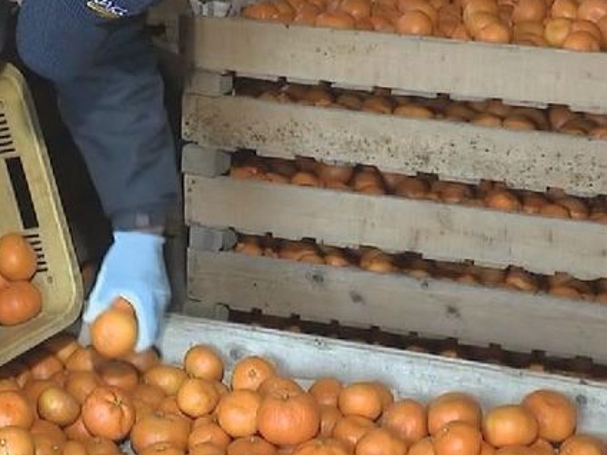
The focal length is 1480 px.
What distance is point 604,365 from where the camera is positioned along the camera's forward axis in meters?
4.01

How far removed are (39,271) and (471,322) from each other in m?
1.27

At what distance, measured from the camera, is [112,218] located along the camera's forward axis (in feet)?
10.7

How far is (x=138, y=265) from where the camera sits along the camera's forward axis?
3212mm

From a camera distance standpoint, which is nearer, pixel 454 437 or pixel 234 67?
pixel 454 437

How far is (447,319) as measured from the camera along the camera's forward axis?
13.0 feet

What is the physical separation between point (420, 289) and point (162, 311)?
92cm

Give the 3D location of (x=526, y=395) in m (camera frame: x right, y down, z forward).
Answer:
(0.44, 0.34, 3.00)

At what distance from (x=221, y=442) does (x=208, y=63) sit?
4.48ft

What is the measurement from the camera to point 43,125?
5095 millimetres

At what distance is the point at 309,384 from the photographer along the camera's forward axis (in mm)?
3204

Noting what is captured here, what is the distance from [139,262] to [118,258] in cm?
5

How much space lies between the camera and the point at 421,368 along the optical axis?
123 inches

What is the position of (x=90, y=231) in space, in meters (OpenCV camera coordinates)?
(-0.76, 0.01, 5.25)

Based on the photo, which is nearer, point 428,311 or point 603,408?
point 603,408

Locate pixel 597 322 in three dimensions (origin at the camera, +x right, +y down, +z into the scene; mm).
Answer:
(740, 241, 3829)

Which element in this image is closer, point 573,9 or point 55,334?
point 55,334

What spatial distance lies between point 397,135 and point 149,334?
0.99 m

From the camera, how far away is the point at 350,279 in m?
4.02

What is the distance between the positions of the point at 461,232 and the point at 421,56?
470 mm

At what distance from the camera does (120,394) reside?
3.03 meters
